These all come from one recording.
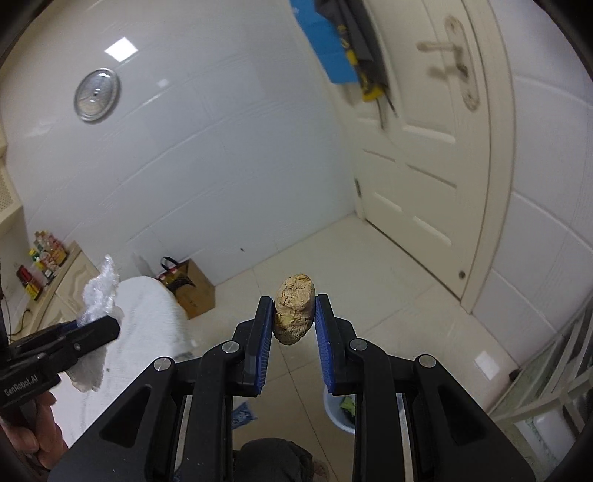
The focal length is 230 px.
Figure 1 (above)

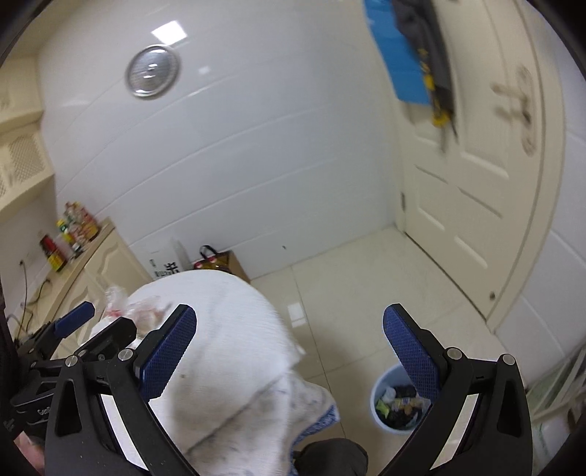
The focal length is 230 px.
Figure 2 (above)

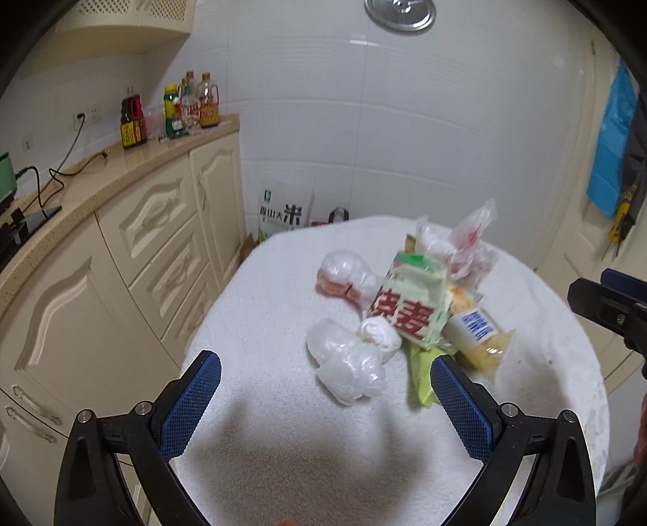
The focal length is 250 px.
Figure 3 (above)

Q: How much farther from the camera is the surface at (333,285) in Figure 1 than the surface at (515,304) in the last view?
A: 78.4 centimetres
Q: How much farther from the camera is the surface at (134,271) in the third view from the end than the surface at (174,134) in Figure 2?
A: 18.3 centimetres
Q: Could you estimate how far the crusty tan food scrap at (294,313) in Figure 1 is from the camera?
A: ~10.6 centimetres
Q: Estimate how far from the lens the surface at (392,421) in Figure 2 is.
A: ~50.7 centimetres
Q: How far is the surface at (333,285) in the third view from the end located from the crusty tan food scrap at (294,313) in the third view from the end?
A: ~103.6 centimetres
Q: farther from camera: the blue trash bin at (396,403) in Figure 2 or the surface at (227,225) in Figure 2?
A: the surface at (227,225) in Figure 2
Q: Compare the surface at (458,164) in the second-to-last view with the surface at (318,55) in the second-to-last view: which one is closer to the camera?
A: the surface at (458,164) in the second-to-last view
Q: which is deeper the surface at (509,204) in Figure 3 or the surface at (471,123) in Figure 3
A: the surface at (509,204) in Figure 3
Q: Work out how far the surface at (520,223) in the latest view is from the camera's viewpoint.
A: ~94.6 centimetres
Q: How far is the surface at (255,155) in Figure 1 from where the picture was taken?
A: ~108.6 centimetres
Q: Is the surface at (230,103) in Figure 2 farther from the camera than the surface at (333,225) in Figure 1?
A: no
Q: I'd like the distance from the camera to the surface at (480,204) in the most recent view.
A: ~98.7 centimetres
